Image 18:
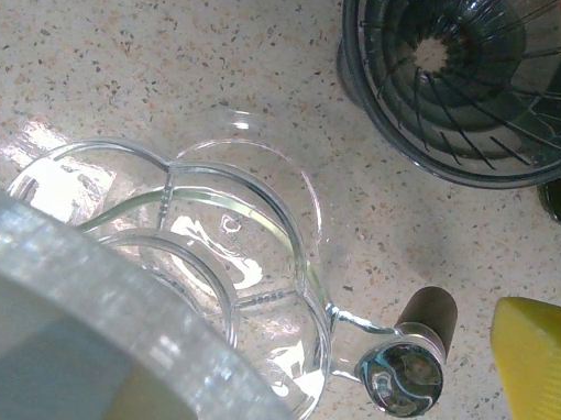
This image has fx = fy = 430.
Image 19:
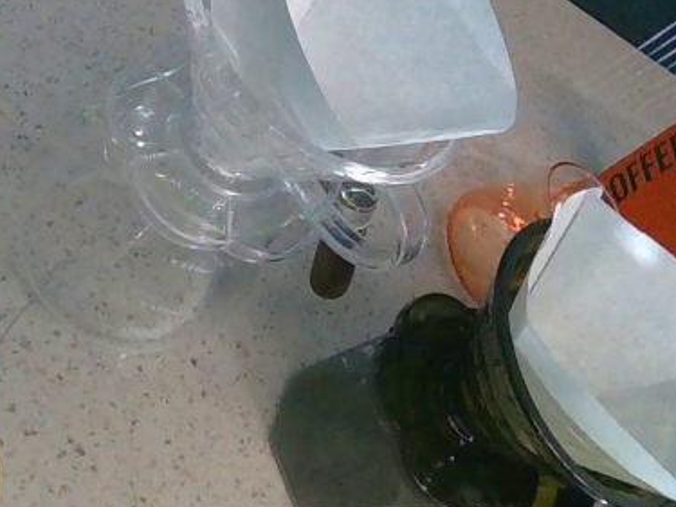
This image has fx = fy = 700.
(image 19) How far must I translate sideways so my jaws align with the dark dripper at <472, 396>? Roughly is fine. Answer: 48 mm to the right
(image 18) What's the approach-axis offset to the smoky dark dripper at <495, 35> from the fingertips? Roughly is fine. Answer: around 127 mm
